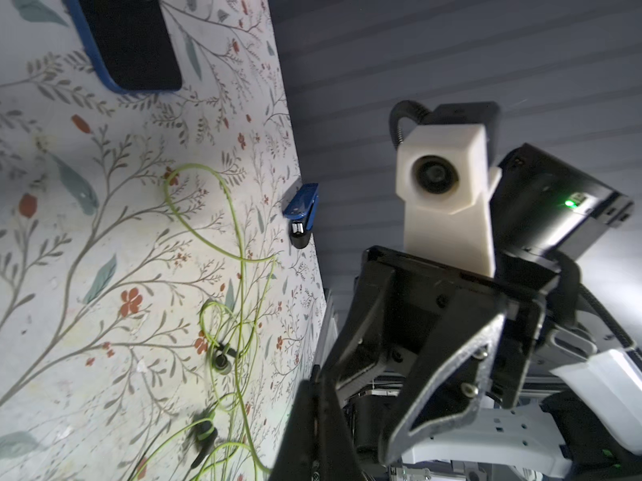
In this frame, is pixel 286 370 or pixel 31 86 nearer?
pixel 31 86

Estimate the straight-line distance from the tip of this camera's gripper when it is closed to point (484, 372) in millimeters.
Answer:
81

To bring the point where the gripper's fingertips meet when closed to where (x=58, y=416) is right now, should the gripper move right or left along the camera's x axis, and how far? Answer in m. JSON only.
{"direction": "left", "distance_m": 0.120}

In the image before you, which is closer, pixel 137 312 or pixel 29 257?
pixel 29 257

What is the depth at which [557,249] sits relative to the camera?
0.169m

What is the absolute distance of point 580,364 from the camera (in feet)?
0.670

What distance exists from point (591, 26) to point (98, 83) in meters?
0.650

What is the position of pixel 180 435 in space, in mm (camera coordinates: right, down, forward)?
(-101, 131, 191)

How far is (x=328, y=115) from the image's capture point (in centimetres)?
52.4

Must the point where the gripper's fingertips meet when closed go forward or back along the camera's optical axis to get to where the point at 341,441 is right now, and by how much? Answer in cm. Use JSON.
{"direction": "back", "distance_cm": 2.7}

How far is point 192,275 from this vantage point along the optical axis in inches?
8.51

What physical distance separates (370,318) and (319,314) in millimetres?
461

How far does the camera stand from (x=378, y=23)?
0.461 metres

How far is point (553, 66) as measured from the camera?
45.2cm

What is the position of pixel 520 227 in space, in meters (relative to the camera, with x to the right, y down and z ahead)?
(0.123, -0.008, 0.171)

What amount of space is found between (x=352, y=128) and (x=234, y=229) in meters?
0.347

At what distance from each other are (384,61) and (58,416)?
0.568 metres

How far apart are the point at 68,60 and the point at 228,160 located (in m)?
0.147

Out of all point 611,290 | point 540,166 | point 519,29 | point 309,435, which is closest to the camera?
point 309,435

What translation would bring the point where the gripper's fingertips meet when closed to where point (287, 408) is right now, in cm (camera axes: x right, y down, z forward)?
(-4.5, 17.1, 28.3)

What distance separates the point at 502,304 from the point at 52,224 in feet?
0.696

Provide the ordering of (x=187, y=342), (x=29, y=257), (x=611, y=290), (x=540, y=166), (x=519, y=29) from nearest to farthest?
1. (x=29, y=257)
2. (x=540, y=166)
3. (x=187, y=342)
4. (x=519, y=29)
5. (x=611, y=290)

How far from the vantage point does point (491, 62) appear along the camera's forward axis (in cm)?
46.1

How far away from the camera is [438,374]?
0.106m

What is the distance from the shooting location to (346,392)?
13.4cm

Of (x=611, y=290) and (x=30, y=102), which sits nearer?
(x=30, y=102)

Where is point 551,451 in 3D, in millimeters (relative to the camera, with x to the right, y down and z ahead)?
(267, 229, 320)
